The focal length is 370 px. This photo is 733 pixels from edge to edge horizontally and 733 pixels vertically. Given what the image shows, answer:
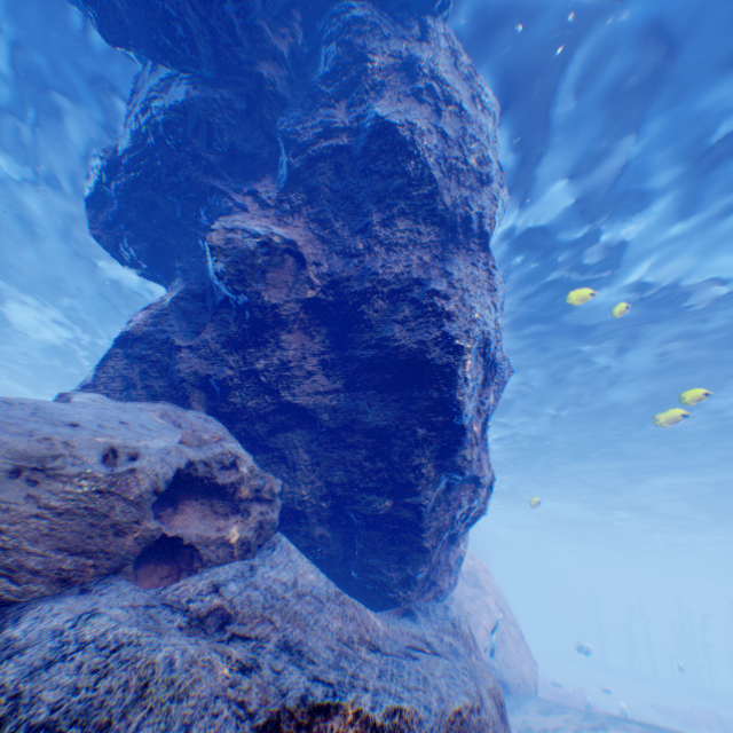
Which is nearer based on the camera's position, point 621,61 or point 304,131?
point 304,131

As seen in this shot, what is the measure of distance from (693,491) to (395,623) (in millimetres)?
29969

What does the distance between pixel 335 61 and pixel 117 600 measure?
281 inches

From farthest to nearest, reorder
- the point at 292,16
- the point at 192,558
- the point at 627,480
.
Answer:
the point at 627,480, the point at 292,16, the point at 192,558

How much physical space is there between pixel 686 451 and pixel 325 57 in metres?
24.8

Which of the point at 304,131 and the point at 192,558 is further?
the point at 304,131

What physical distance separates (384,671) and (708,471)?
1083 inches

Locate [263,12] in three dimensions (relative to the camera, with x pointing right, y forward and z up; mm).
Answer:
(-1429, 5109, 4942)

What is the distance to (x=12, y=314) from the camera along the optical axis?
19281mm

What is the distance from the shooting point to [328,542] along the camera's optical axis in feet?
19.9

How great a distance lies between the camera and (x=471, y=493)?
6.25 metres

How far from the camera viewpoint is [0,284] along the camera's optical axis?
1692 cm

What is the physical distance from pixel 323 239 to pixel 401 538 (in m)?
4.87

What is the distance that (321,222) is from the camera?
5777 millimetres

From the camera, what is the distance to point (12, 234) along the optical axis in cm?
1371

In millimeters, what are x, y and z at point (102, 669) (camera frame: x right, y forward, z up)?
(-1324, 1838, -1519)

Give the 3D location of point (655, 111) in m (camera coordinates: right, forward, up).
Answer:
(5.72, 7.25, 5.04)

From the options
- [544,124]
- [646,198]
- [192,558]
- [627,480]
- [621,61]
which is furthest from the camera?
[627,480]

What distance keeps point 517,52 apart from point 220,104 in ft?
18.1

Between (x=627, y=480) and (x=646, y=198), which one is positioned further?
(x=627, y=480)

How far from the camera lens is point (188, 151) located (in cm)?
569

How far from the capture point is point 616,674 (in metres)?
37.8

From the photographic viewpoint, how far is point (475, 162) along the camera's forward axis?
590 centimetres
